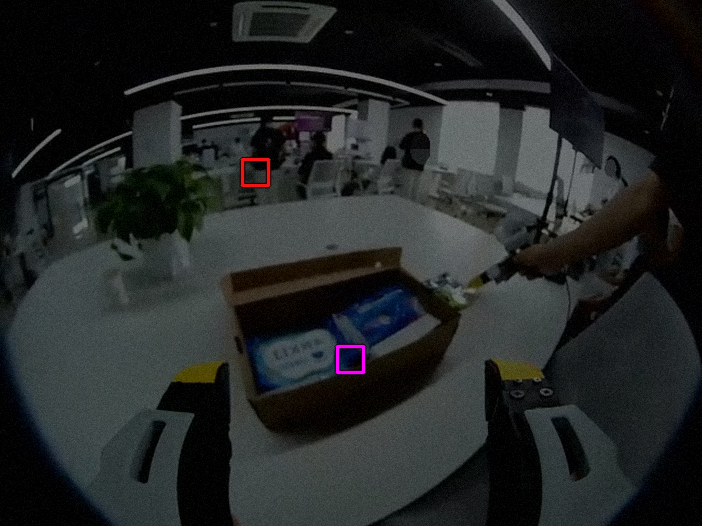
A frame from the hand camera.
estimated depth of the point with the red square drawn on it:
259.5 centimetres.
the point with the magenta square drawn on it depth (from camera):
29.1 centimetres.
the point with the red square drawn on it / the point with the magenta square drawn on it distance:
293.0 centimetres.
